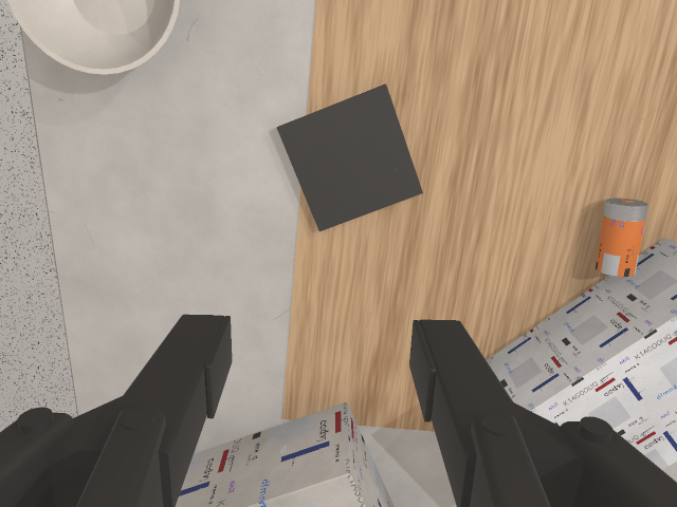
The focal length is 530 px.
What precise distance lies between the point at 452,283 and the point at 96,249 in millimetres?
260

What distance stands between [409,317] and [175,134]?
21.3 cm

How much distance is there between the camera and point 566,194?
376 mm

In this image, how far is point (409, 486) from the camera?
455 millimetres

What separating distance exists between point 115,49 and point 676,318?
1.250 feet

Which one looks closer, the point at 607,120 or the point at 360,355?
the point at 607,120

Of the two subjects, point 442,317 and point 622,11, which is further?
point 442,317

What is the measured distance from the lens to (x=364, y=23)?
340 millimetres

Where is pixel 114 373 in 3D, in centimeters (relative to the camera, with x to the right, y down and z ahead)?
(-17.5, 9.4, 41.8)

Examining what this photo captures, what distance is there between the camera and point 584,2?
0.337m

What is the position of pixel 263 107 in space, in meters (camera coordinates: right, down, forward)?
(-0.050, -0.098, 0.356)

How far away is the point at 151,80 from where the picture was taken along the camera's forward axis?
35.0 centimetres

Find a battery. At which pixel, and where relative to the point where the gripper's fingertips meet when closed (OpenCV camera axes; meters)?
[621,237], offset (0.195, -0.031, 0.237)

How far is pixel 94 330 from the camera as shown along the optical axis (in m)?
0.406

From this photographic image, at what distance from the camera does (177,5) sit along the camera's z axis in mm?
305

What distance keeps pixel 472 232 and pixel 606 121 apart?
0.377 feet

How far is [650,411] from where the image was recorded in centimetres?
34.2

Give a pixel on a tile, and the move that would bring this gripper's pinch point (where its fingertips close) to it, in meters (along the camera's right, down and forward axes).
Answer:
[351,157], offset (0.013, -0.084, 0.237)

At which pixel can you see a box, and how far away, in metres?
(607,357), 0.333 metres

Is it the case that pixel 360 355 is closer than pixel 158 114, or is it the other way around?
pixel 158 114
